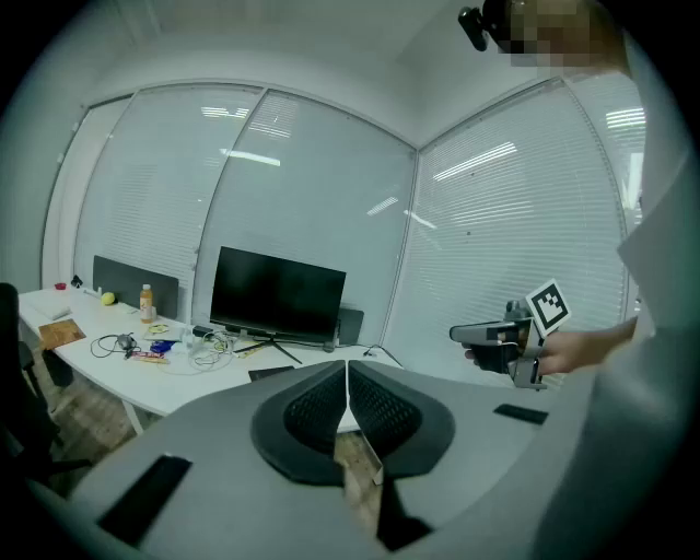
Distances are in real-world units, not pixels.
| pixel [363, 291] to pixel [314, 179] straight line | 30.2 in. |
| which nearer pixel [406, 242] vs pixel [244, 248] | Pixel [244, 248]. |
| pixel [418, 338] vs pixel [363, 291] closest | Pixel [418, 338]. |
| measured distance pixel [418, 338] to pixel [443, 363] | 8.4 in. |
